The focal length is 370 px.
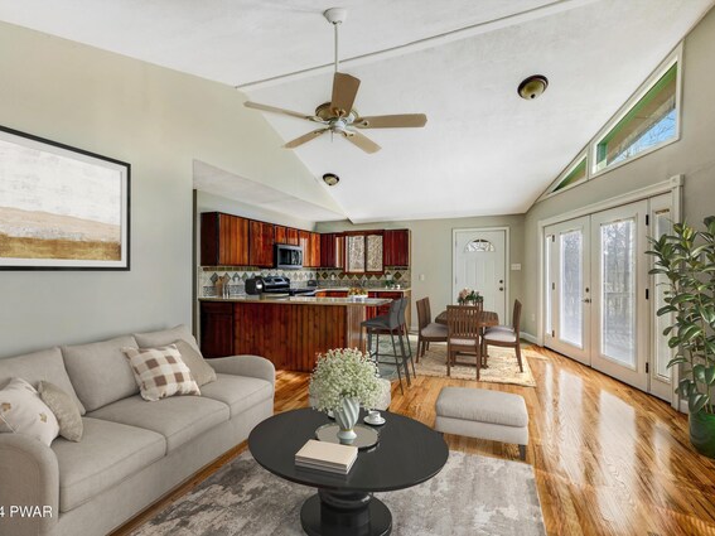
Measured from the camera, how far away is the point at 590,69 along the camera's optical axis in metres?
3.57

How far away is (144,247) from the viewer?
3.13m

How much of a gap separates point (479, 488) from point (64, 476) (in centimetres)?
210

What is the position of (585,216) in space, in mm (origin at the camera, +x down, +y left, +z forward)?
(-702, -3097, 4959)

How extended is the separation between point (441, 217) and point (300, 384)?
4.69 meters

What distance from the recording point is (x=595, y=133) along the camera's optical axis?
4.64 m

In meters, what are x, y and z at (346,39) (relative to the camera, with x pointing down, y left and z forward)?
(-1.80, 0.09, 2.92)

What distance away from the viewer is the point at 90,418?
2176 mm

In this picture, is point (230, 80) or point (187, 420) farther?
point (230, 80)

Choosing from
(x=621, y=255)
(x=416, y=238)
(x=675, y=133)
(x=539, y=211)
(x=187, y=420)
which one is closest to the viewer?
(x=187, y=420)

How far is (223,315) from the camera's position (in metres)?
5.11

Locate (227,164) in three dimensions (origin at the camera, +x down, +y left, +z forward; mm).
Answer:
(-1129, 1414, 4054)

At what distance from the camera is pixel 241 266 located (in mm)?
6078

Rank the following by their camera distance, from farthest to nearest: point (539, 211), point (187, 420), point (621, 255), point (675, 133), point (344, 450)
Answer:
point (539, 211) → point (621, 255) → point (675, 133) → point (187, 420) → point (344, 450)

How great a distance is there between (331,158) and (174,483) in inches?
176

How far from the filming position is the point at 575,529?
1.87 metres

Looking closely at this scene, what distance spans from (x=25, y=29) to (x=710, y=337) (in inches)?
206

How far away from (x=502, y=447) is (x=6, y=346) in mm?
3358

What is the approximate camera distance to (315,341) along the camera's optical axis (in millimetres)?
4630

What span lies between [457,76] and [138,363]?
373 centimetres

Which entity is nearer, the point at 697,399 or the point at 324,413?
the point at 324,413

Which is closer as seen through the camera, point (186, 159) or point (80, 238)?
point (80, 238)

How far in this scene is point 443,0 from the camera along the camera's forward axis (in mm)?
2502
